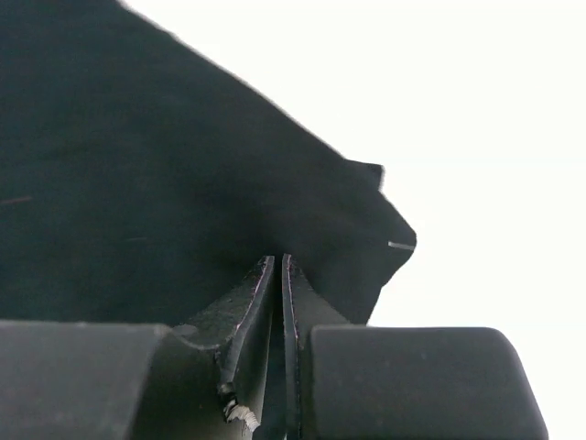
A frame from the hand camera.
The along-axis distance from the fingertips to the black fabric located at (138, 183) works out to 3.0 cm.
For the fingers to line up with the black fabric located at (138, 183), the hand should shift 6.1 cm to the left.
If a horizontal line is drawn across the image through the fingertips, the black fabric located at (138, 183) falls above it.
